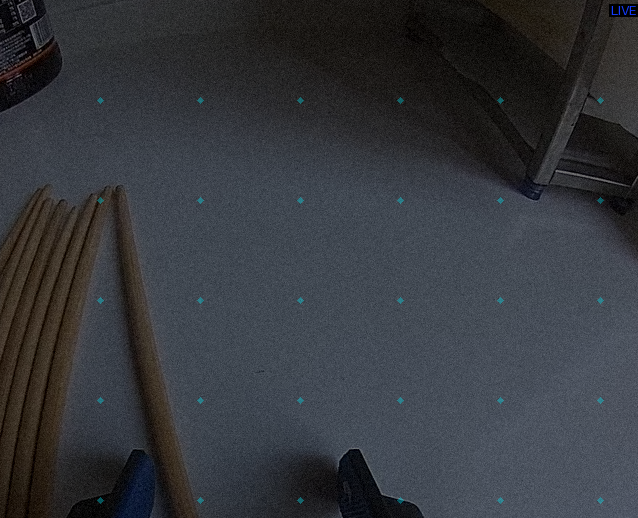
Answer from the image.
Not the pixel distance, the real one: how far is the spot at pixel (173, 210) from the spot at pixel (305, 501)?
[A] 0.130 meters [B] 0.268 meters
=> A
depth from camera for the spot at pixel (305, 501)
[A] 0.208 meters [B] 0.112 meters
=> B
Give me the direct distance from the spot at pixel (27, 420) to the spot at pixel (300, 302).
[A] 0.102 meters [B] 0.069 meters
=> A
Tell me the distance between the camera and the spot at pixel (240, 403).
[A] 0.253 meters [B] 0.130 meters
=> B
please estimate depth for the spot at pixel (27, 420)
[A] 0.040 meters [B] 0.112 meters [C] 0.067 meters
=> B
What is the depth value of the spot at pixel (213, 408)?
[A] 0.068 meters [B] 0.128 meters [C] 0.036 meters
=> B
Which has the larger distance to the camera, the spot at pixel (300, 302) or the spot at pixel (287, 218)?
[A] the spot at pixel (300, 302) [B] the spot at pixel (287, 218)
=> B
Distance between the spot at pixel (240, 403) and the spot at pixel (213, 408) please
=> 0.009 meters
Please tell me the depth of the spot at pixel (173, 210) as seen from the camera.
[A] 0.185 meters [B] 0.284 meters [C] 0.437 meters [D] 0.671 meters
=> A
